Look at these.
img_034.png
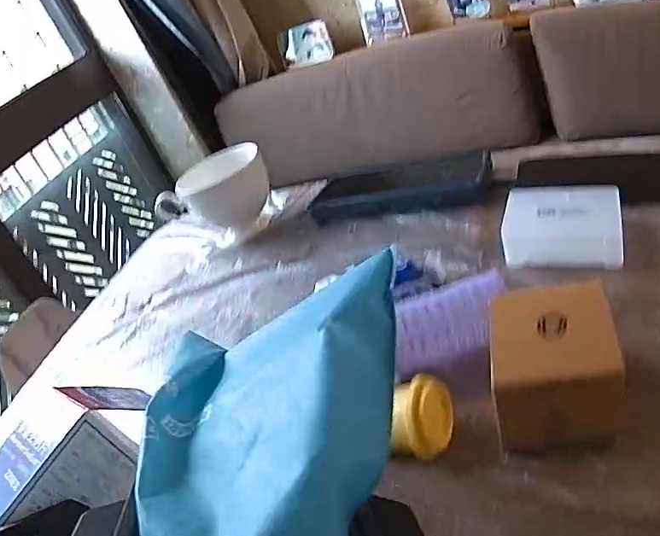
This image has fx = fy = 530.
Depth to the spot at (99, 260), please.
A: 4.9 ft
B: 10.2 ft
A
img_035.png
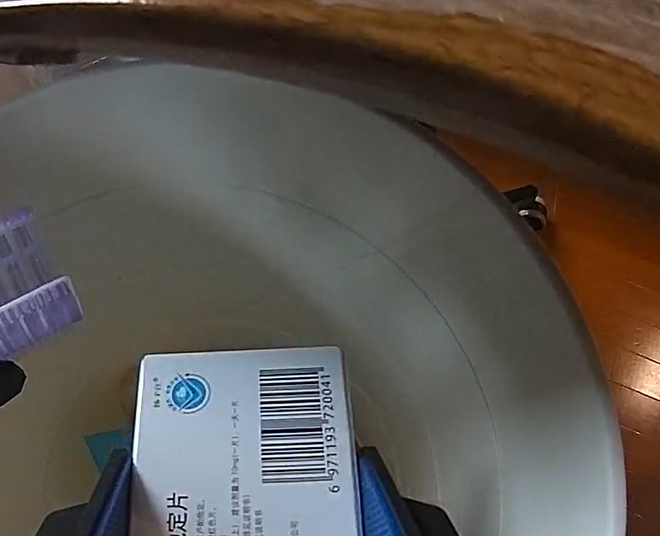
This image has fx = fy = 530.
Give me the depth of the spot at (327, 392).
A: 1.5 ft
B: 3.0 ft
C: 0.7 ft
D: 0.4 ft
D
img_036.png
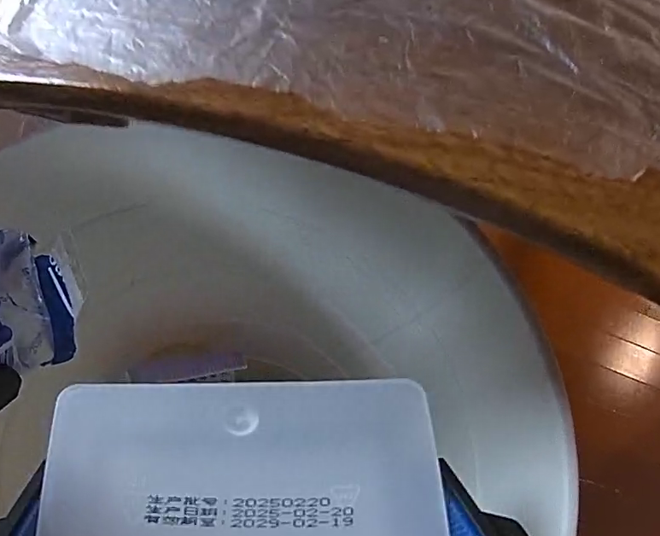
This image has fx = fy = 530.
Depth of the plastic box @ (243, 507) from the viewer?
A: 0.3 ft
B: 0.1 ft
A
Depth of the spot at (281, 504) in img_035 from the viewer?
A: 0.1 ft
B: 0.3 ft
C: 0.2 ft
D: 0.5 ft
B
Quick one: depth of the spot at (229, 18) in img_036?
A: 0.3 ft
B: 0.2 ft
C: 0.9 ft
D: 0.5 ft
A
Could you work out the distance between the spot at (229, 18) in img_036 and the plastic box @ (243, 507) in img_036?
0.3 ft
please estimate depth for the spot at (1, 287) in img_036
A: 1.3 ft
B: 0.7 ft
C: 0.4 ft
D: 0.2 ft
C
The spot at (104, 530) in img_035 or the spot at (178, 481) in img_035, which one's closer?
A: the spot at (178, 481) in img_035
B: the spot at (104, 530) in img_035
B
